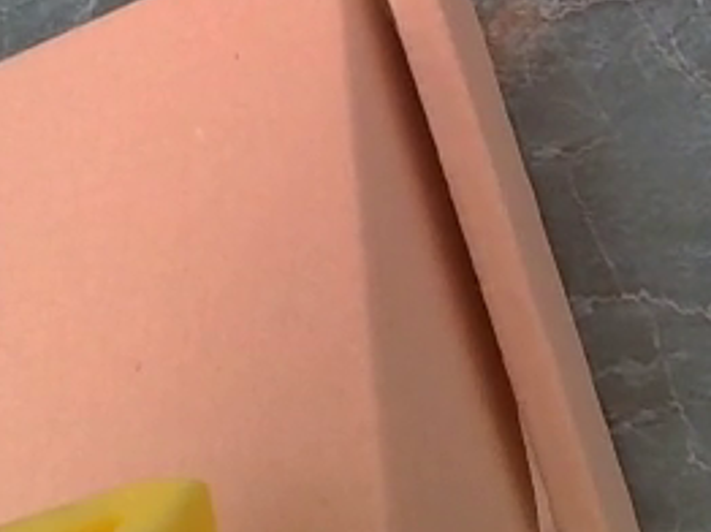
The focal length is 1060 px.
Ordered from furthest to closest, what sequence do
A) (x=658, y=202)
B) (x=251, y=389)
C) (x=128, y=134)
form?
(x=658, y=202) > (x=128, y=134) > (x=251, y=389)

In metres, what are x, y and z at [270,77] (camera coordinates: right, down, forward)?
(-0.010, -0.023, 0.128)

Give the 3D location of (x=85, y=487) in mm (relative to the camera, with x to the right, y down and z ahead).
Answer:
(-28, 22, 117)

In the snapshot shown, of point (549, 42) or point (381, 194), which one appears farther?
point (549, 42)

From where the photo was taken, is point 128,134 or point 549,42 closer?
point 128,134

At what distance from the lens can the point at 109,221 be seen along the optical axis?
130mm

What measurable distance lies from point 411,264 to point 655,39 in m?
0.066

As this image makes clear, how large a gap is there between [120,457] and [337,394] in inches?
0.98

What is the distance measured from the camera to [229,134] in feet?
0.417

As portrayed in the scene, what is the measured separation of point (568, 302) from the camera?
0.537 ft

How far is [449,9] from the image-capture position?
0.431 feet

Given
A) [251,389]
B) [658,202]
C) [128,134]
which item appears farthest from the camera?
[658,202]

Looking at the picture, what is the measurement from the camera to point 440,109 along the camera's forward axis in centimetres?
12.6

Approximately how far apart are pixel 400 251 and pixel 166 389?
29mm

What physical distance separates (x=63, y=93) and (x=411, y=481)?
0.239ft

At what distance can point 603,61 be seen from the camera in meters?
0.161

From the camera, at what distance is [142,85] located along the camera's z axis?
0.452 ft

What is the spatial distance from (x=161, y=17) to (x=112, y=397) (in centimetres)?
5.2

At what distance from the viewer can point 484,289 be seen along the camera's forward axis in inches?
4.99

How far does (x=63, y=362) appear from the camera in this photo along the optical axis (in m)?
0.125

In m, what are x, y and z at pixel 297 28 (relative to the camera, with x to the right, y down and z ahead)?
(-0.007, -0.029, 0.130)

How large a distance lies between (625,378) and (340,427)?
6.8cm
